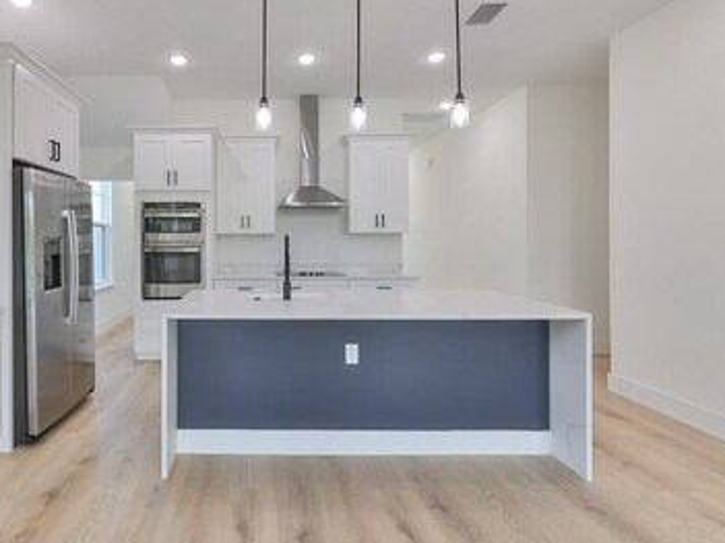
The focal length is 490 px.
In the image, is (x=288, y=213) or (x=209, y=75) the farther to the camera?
(x=288, y=213)

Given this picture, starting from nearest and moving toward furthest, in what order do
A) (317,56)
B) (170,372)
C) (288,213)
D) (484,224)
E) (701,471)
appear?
(170,372), (701,471), (317,56), (288,213), (484,224)

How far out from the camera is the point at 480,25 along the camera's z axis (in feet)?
12.8

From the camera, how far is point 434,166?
8.27 m

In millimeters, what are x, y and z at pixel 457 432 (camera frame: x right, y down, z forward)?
(496, 934, 3280)

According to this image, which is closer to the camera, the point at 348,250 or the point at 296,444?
the point at 296,444

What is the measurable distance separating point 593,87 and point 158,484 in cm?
570

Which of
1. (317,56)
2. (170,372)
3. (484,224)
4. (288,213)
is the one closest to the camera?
(170,372)

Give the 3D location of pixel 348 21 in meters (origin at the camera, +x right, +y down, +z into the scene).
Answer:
(-0.13, -1.86, 3.57)

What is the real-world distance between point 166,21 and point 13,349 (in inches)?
98.6

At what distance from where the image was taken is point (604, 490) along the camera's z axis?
2991 millimetres

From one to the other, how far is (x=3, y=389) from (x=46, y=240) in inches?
36.5

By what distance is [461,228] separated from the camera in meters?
7.43

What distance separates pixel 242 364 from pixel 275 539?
1.02m

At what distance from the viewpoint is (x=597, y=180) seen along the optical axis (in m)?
5.96

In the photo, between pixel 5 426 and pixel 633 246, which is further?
pixel 633 246

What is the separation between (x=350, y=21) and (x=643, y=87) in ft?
7.43

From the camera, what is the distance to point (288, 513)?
7.92ft

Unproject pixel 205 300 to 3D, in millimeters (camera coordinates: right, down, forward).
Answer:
(-953, 171, 2843)

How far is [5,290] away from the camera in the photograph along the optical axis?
2563 millimetres

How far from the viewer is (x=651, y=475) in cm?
322

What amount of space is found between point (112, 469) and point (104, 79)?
3711 mm

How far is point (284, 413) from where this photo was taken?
3.04 m
